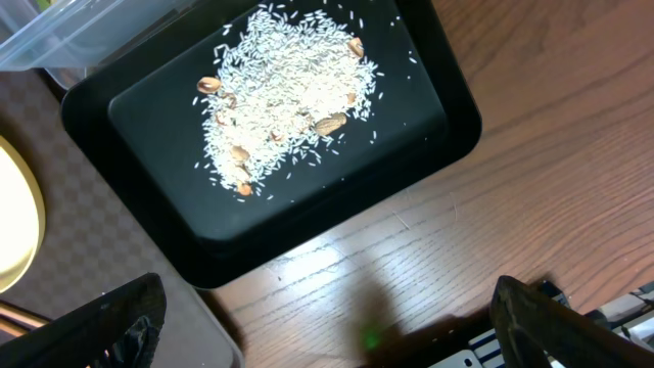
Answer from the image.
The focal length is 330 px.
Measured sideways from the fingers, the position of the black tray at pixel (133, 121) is 0.16 metres to the left.
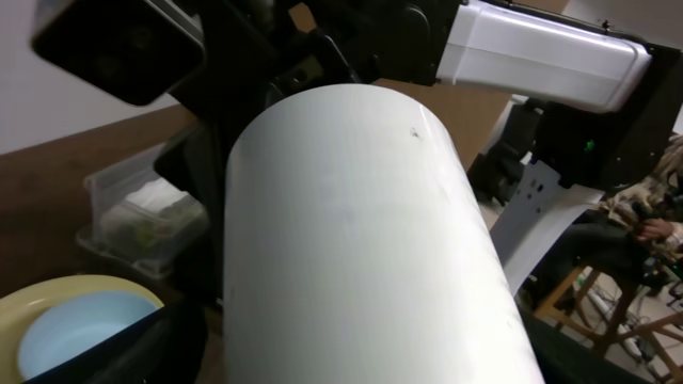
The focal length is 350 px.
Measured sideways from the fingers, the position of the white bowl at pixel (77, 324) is 0.29 metres to the left.
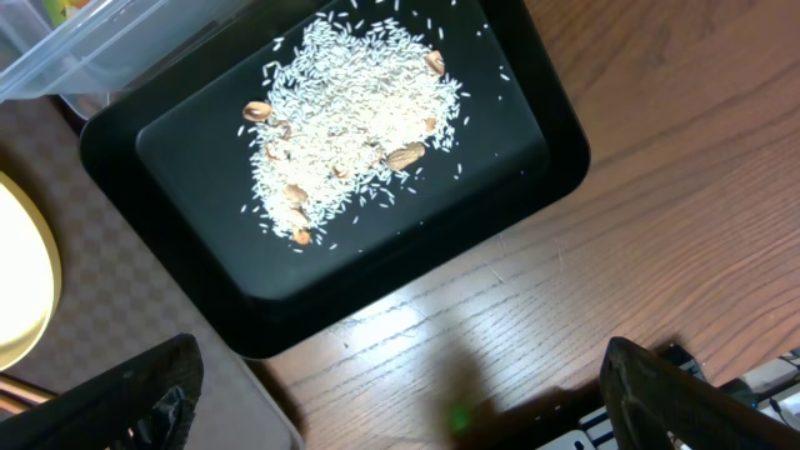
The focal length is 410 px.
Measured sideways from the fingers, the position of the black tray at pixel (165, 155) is 0.16 metres to the left.
